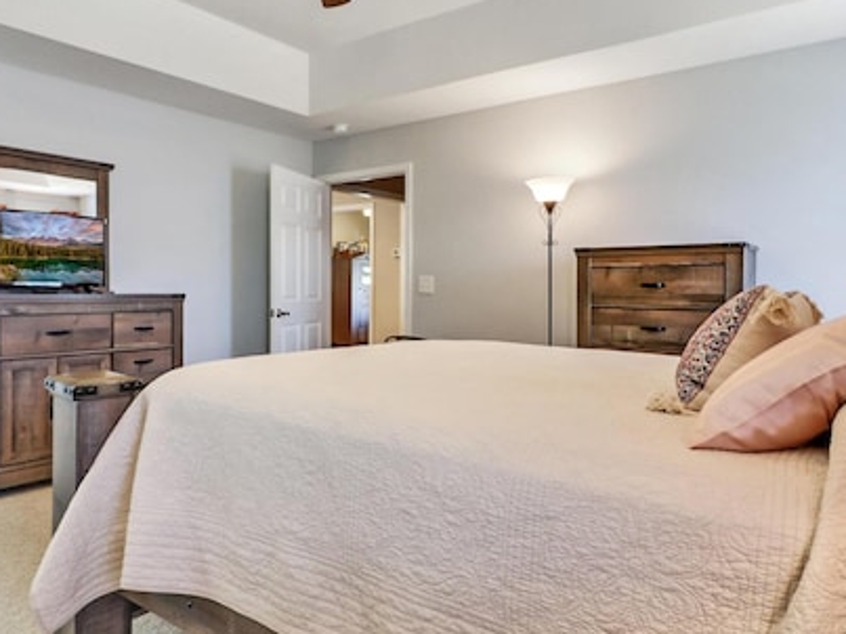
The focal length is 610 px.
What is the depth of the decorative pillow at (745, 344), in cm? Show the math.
Opposite edges: (676, 399), (813, 301)
Physical span ≈ 36.3 cm
Span in the image = √((813 - 676)² + (399 - 301)²) = 168 px
Distance from the camera = focal length × physical span / span in the image = 610 × 36.3 / 168 = 131.8 cm
